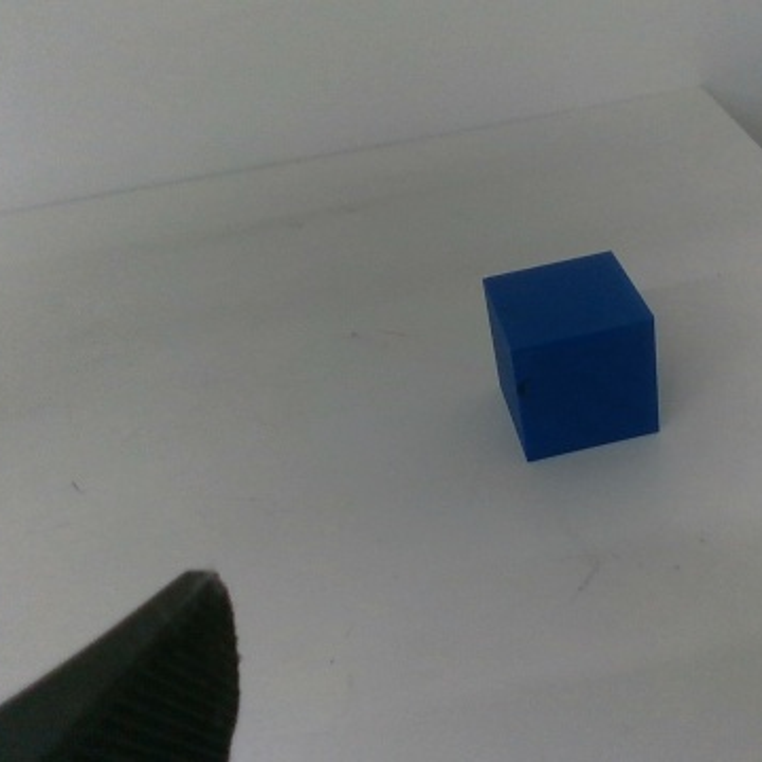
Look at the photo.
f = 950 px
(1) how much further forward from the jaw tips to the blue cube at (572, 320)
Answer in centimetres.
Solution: approximately 21.5 cm
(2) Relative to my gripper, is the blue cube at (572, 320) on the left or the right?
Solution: right
